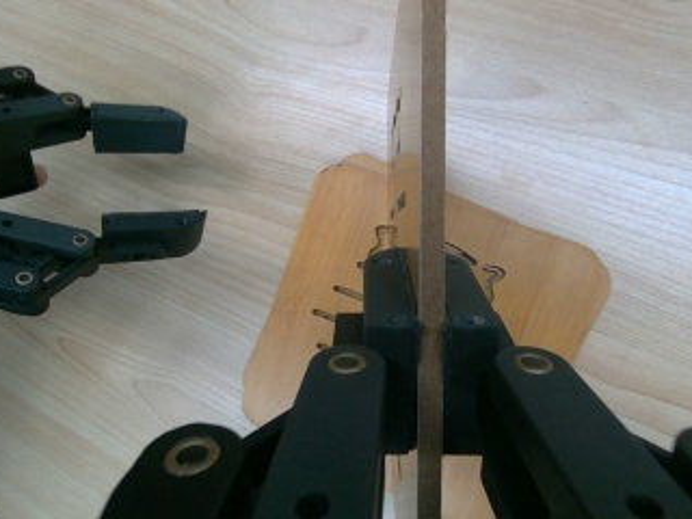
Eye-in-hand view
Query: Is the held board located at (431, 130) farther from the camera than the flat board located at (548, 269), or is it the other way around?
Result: The flat board
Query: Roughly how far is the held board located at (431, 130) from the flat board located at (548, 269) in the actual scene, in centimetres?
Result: Approx. 14.4 centimetres
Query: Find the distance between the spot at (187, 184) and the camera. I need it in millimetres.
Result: Approx. 270 millimetres
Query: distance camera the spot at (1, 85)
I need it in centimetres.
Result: Approx. 20.4 centimetres
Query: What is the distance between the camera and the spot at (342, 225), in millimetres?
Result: Approx. 230 millimetres
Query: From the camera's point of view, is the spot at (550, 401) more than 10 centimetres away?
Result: No
